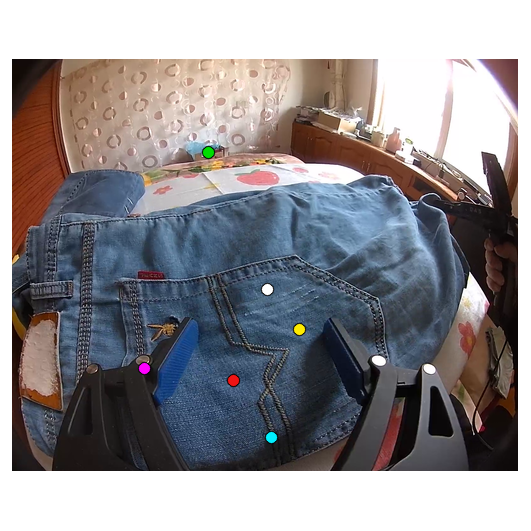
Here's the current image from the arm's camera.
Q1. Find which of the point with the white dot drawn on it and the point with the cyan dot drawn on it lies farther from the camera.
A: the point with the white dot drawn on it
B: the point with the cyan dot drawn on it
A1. A

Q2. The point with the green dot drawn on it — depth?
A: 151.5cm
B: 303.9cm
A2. A

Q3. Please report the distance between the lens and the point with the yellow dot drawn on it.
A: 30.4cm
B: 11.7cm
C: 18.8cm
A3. B

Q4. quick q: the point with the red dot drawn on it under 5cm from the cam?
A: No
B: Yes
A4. A

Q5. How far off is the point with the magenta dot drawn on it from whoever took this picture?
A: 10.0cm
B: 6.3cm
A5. B

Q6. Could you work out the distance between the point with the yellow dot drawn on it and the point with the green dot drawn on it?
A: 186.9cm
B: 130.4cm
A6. A

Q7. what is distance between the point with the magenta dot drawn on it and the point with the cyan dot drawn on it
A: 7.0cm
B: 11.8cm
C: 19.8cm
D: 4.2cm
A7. A

